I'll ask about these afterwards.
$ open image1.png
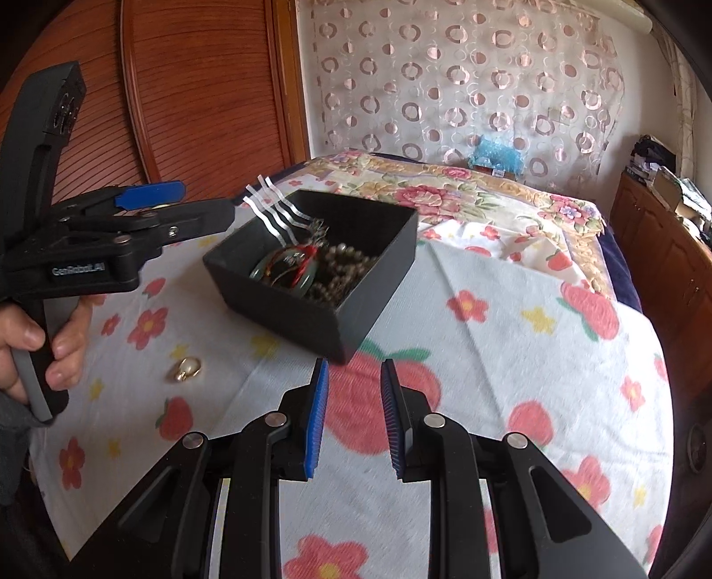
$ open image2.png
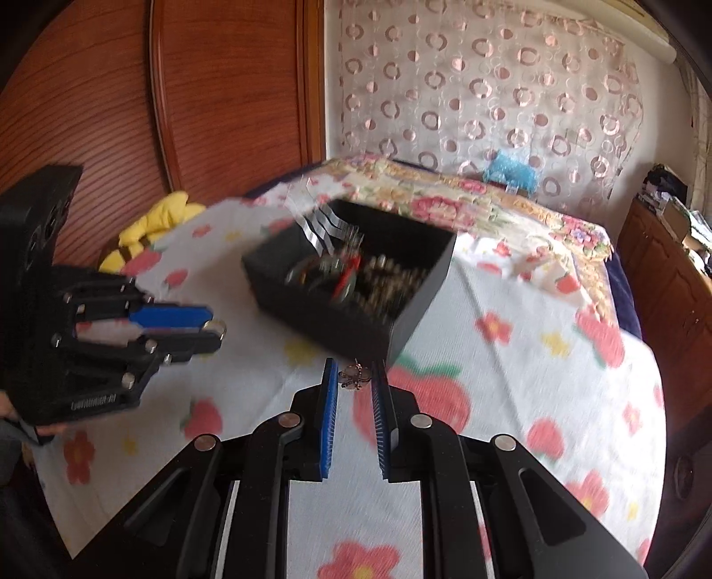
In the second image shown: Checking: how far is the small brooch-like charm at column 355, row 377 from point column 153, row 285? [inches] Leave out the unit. 11.1
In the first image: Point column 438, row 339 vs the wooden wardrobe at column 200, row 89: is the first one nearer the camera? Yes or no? Yes
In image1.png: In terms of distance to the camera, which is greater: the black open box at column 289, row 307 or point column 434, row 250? point column 434, row 250
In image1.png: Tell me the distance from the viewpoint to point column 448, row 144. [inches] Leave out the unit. 65.8
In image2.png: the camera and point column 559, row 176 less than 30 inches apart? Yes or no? No
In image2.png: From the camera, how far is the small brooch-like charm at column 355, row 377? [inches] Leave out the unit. 5.0
